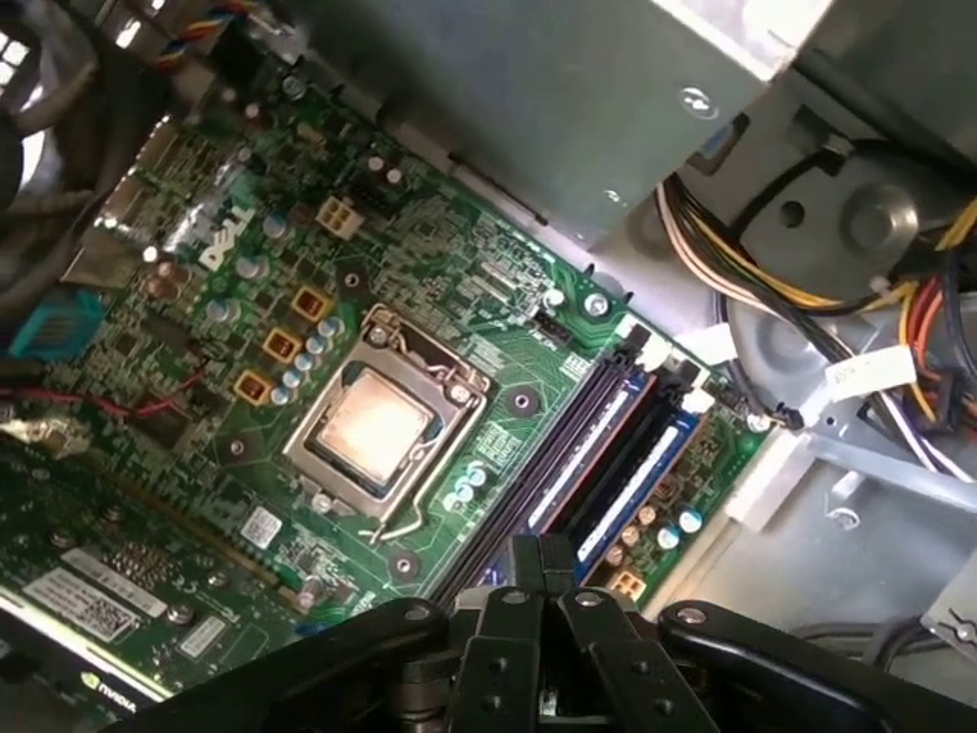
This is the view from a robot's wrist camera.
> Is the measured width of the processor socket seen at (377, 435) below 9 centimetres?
Yes.
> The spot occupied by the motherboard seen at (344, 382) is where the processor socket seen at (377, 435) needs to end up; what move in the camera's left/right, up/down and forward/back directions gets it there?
Left 1.2 centimetres, up 1.9 centimetres, back 0.0 centimetres.
